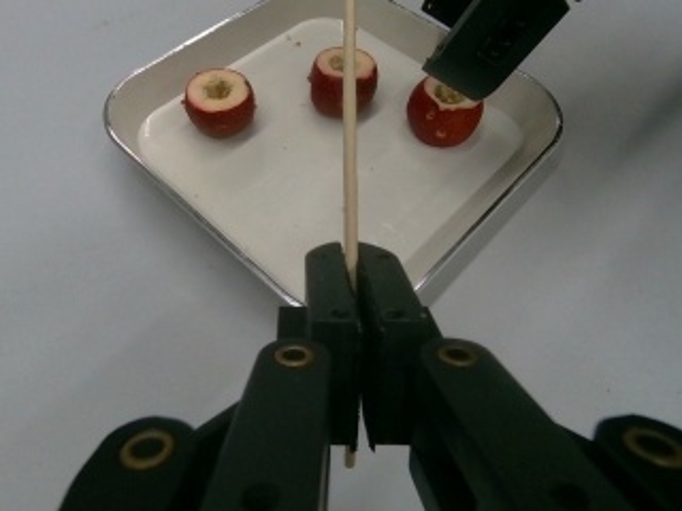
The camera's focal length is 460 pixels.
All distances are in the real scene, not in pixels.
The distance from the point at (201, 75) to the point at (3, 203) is 9.7 cm.
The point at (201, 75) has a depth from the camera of 19.1 cm.
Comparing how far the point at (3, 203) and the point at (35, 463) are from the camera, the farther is the point at (3, 203).
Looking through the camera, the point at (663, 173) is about 21.4 cm away.
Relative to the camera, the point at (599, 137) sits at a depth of 22.2 cm.
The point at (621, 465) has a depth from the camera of 5.7 cm.
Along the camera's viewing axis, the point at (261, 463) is 5.1 cm out.
